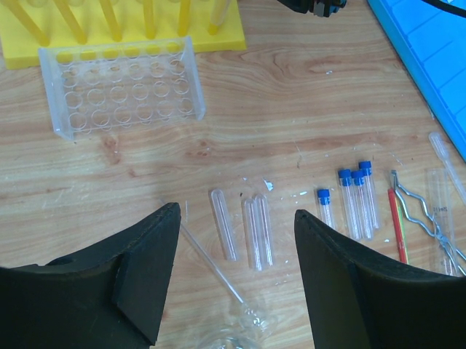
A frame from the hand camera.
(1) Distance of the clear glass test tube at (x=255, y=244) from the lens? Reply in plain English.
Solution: In camera coordinates, the clear glass test tube at (x=255, y=244) has a depth of 30.5 centimeters.
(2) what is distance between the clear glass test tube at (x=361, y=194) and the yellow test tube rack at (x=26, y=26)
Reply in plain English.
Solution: The clear glass test tube at (x=361, y=194) and the yellow test tube rack at (x=26, y=26) are 37.0 centimeters apart.
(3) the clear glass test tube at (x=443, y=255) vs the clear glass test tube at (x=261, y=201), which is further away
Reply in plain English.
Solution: Of the clear glass test tube at (x=443, y=255) and the clear glass test tube at (x=261, y=201), the more distant from the viewpoint is the clear glass test tube at (x=443, y=255).
